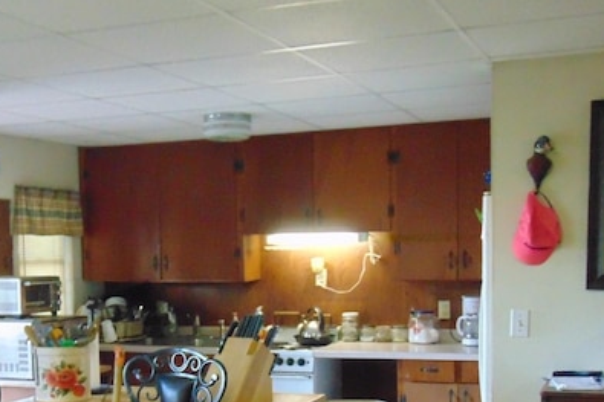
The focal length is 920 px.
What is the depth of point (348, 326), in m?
5.95
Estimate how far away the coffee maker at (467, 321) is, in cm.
542.6
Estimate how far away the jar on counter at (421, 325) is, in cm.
564.8
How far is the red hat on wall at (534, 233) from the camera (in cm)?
360.0
